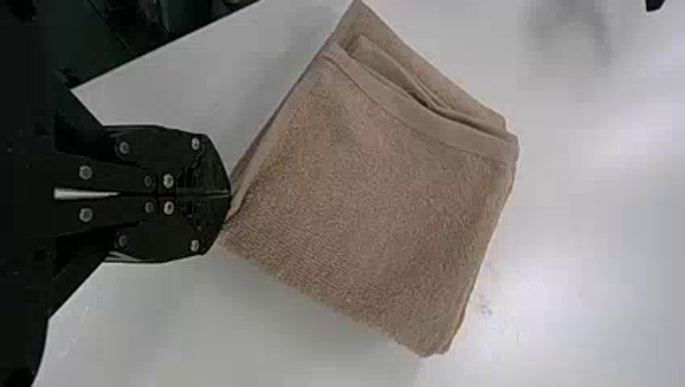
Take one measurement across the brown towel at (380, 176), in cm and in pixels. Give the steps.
Real size ≈ 18.9 cm
Endpoints: (275, 114), (489, 240)
Size in pixels = √((489 - 275)² + (240 - 114)²) = 248 px
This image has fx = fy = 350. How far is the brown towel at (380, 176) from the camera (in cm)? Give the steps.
Distance from the camera = focal length × real size / size in pixels = 350 × 18.9 / 248 = 26.7 cm
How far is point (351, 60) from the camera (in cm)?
28.0
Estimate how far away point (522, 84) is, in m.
0.37
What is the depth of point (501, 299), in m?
0.30
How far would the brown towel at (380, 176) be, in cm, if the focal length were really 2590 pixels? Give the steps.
Distance from the camera = focal length × real size / size in pixels = 2590 × 18.9 / 248 = 197.4 cm
